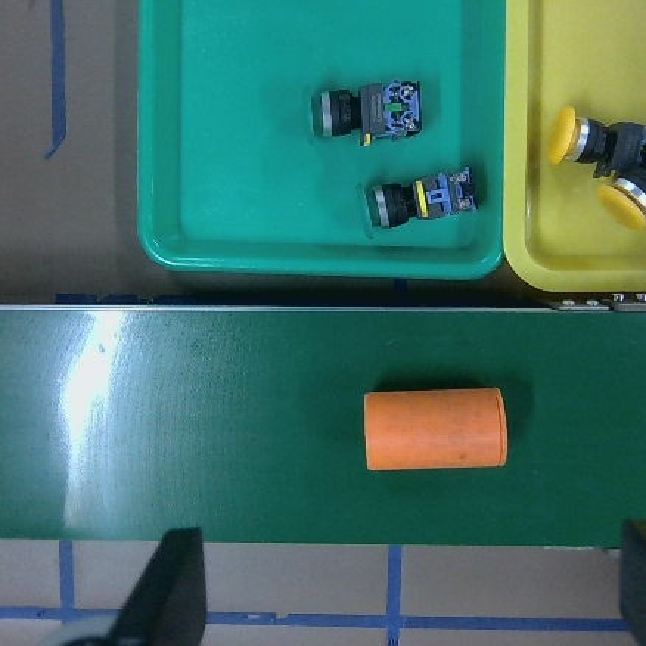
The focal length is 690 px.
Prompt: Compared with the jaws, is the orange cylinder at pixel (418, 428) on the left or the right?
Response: I'm going with right.

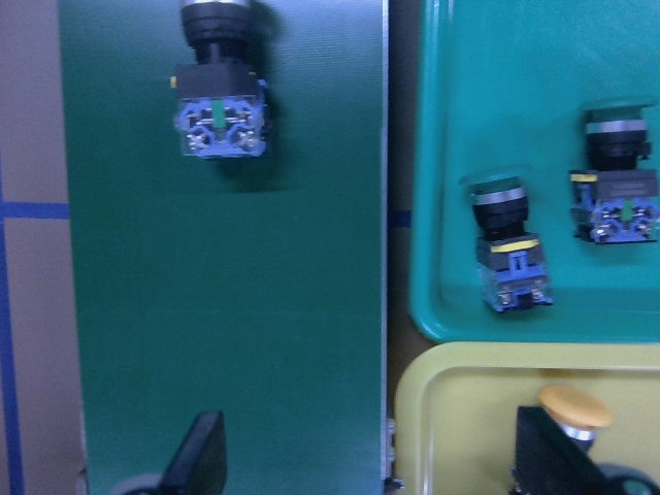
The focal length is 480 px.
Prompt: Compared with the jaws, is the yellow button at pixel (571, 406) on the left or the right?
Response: I'm going with right.

